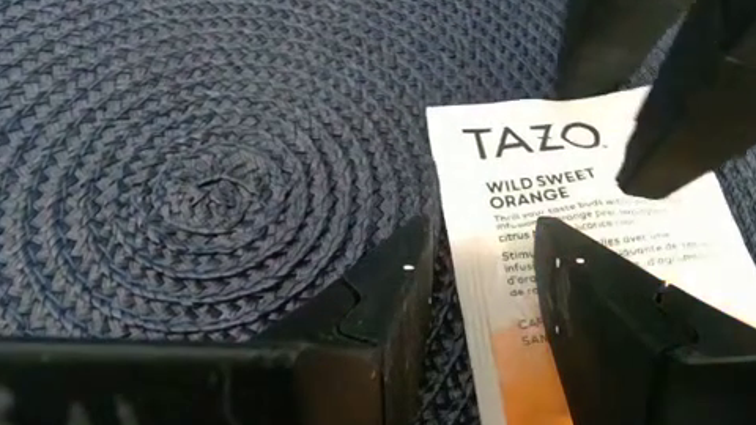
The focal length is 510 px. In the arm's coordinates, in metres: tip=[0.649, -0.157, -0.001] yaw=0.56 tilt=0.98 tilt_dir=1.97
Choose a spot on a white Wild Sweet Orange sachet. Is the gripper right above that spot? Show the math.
White Wild Sweet Orange sachet: at (545, 180)
Going straight down, the gripper lands at: (469, 243)
Error right in the picture ~ 0.019 m
Error up in the picture ~ 0.017 m
Picture right, in the arm's axes = (cos(yaw), sin(yaw)) = (cos(0.56), sin(0.56)) = (0.847, 0.531)
Picture up, in the arm's axes = (-sin(yaw), cos(yaw)) = (-0.531, 0.847)
Move = error right * picture right + error up * picture up = 0.019 * (0.847, 0.531) + 0.017 * (-0.531, 0.847) = (0.007, 0.024) m
New position = tip + move = (0.649, -0.157) + (0.007, 0.024) = (0.656, -0.133) m
Distance to move = sqrt(0.007**2 + 0.024**2) = 0.025 m
Lined up (within 0.02 m)? 0.025 >= 0.02, so no
